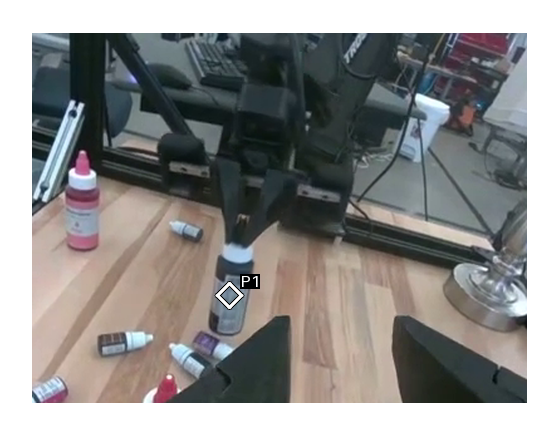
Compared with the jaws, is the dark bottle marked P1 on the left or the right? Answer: left
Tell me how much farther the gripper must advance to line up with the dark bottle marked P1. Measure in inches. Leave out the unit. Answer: 9.7
